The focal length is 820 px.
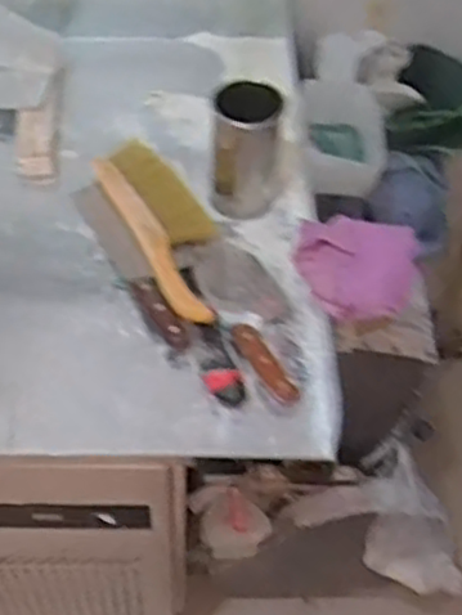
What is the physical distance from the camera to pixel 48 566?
3.945 feet

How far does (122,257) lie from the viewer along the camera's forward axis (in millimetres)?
1086

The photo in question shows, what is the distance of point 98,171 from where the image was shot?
1.19m

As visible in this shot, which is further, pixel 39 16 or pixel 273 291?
pixel 39 16

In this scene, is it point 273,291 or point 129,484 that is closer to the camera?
point 129,484

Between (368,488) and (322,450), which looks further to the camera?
(368,488)

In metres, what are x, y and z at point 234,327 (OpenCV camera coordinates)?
(0.004, 0.027, 1.013)

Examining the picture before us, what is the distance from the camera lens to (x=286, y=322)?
1.05 m

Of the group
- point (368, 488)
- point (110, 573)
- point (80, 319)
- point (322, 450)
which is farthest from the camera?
point (368, 488)

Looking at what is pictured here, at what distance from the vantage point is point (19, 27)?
1301 millimetres

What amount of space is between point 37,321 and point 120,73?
0.57 metres

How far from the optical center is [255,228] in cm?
114.0

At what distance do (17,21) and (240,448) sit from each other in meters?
0.79

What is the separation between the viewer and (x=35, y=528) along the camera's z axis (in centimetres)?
110.2

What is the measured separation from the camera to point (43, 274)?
1101 mm

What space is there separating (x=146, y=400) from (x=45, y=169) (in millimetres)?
438

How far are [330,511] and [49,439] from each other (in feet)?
2.12

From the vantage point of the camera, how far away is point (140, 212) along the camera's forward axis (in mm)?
1120

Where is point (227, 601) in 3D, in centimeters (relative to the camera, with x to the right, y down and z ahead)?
(-0.8, 60.8, 163.7)

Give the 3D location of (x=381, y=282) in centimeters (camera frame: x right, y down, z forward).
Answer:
(17.0, -2.6, 94.7)

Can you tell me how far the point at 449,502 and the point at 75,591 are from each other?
990mm

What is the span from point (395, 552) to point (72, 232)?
0.79 metres

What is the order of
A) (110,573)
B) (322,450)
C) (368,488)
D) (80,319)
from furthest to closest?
1. (368,488)
2. (110,573)
3. (80,319)
4. (322,450)
